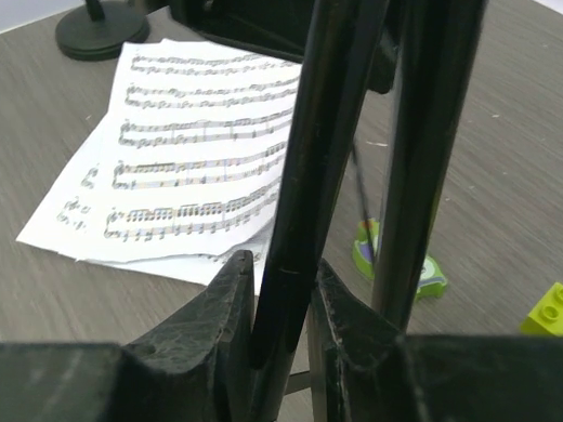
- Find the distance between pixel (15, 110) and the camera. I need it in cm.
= 48.3
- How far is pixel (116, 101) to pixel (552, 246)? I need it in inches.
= 16.4
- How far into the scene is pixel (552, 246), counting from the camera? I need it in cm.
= 35.7
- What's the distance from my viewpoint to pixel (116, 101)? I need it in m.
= 0.473
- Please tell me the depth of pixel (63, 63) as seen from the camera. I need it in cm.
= 53.1
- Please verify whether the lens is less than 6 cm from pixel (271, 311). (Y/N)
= N
